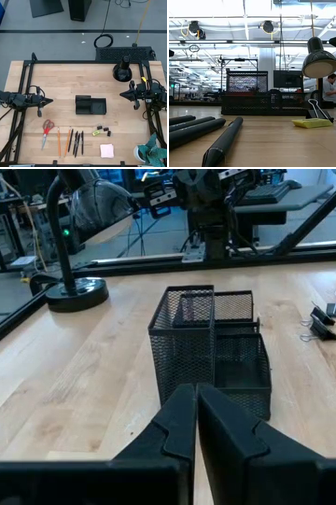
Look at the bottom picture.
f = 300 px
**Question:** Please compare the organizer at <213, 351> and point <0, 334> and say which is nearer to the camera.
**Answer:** the organizer at <213, 351>

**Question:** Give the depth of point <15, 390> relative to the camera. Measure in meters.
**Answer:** about 0.38 m

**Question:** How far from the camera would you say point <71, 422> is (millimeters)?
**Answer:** about 316 mm

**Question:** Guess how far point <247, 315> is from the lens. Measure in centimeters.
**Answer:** about 43 cm

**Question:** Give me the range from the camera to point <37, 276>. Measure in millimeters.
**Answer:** about 703 mm

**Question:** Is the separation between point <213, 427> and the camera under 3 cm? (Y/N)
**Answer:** N

